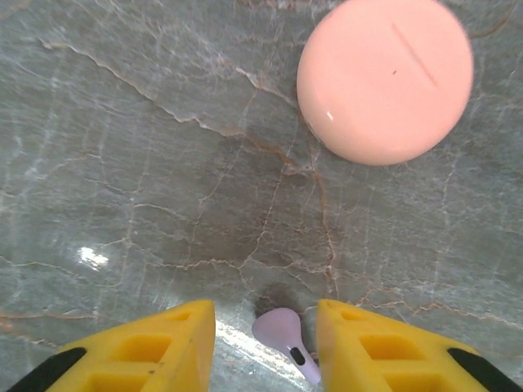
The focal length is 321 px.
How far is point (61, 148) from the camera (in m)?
0.108
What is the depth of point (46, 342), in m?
0.117
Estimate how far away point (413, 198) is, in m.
0.110
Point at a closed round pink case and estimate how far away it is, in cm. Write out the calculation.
Pixel: (384, 79)
Endpoints: (297, 82), (472, 82)
Apparent span = 472 - 297 = 175 px
True span ≈ 4.8 cm
Distance from the camera = focal length × true span / apparent span = 321 × 4.8 / 175 = 8.8 cm
